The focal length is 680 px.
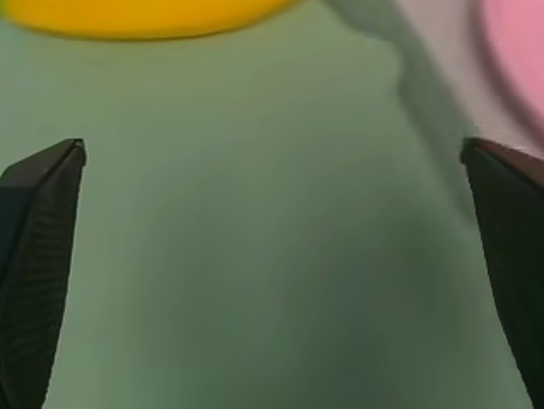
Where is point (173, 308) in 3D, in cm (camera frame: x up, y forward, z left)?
(-3.4, 22.7, 3.3)

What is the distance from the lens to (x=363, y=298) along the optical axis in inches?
8.92

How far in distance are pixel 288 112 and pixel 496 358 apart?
0.115 metres

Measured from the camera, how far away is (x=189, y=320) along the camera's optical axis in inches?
8.83

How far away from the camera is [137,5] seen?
0.273 m

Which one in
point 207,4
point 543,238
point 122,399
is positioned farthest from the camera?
point 207,4

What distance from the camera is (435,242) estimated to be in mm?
236

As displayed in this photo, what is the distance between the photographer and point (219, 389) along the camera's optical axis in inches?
8.38

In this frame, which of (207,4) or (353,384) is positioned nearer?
(353,384)

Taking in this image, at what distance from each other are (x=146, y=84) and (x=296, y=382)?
0.443 feet

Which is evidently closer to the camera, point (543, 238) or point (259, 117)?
point (543, 238)

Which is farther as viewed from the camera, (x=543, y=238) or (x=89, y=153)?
(x=89, y=153)

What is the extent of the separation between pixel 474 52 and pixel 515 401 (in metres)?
0.140

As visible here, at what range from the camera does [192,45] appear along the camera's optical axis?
28.7 centimetres

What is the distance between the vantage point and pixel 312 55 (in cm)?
28.2

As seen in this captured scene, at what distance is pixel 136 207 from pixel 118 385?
0.209 feet

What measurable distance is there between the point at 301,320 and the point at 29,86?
0.151 meters

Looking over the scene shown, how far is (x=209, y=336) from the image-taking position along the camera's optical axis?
221 mm

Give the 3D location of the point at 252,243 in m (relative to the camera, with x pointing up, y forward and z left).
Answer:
(-0.013, 0.238, 0.007)

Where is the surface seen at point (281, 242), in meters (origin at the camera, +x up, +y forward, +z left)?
(-0.012, 0.238, -0.003)

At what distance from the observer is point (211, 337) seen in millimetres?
221

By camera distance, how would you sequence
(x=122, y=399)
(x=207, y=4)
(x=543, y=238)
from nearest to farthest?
(x=543, y=238) < (x=122, y=399) < (x=207, y=4)

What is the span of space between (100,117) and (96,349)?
3.78 inches
